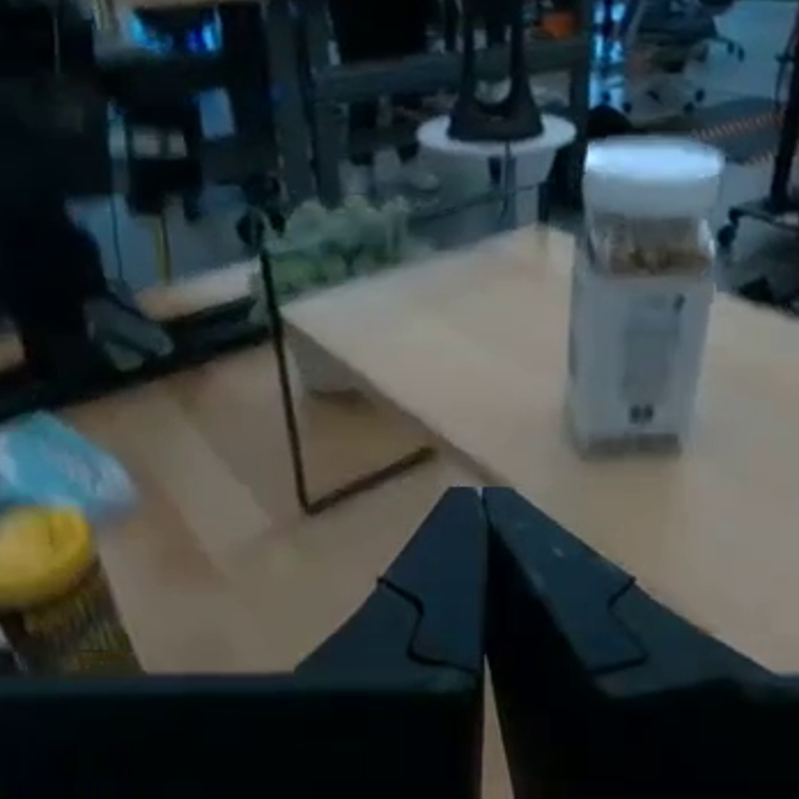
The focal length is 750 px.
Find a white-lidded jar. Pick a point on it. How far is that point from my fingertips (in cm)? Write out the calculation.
Where the fingertips would meet: at (483, 515), depth ≈ 10.9 cm
White-lidded jar: at (650, 175), depth ≈ 23.7 cm
Ahead = object depth - fingertip depth = 23.7 - 10.9 = 12.8 cm
Right of the fingertips ≈ 6.6 cm
Down from the fingertips ≈ -8.6 cm
Distance = sqrt(ahead^2 + right^2 + down^2) = sqrt(12.8^2 + 6.6^2 + (-8.6)^2) = 16.8 cm
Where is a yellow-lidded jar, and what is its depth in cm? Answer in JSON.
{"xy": [40, 579], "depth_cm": 30.3}
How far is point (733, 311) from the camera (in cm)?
38.5
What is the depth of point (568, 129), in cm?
191.6
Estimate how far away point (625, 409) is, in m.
0.28
